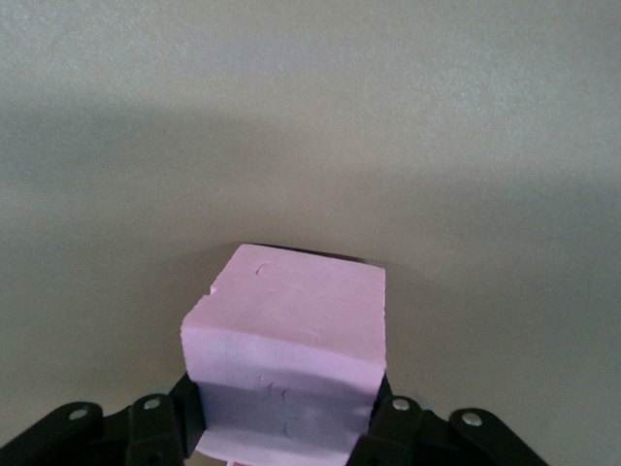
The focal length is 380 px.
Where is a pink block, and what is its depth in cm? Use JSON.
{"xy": [283, 342], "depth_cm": 10.9}
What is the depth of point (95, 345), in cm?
18.6
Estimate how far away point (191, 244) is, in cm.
17.0
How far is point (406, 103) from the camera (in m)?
0.152
